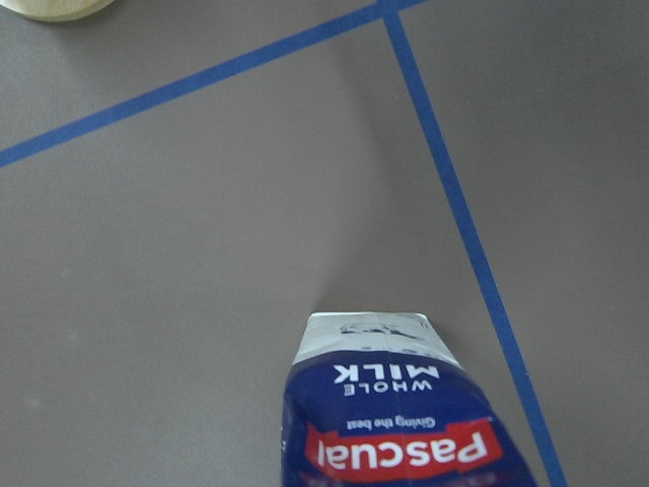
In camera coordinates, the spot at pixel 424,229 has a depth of 29.5 cm.
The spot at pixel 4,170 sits 30.4 cm from the camera.
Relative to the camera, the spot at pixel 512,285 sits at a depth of 29.4 cm.
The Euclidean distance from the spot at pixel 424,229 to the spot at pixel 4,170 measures 27.3 cm.
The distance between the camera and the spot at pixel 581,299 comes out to 29.2 cm.
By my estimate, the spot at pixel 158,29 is 29.7 cm from the camera.
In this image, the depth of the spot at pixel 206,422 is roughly 30.5 cm.
